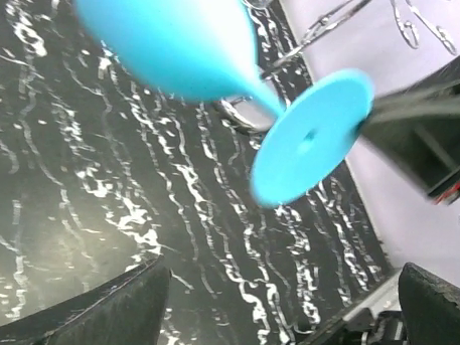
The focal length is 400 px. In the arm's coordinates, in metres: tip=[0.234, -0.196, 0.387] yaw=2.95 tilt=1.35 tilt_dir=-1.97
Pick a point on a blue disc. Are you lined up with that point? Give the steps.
Blue disc: at (312, 137)
Going straight down, the gripper lands at: (39, 335)
Offset right in the image: about 0.021 m
Offset up in the image: about 0.068 m
Image right, in the arm's axes = (cos(yaw), sin(yaw)) = (cos(2.95), sin(2.95)) = (-0.982, 0.190)
Image up, in the arm's axes = (-sin(yaw), cos(yaw)) = (-0.190, -0.982)
Move = offset right * image right + offset up * image up = 0.021 * (-0.982, 0.190) + 0.068 * (-0.190, -0.982) = (-0.034, -0.063) m
Target = tip + move = (0.234, -0.196) + (-0.034, -0.063) = (0.200, -0.259) m
Length of the move = sqrt((-0.034)^2 + (-0.063)^2) = 0.072 m
Lined up (within 0.02 m)? 0.072 >= 0.02, so no
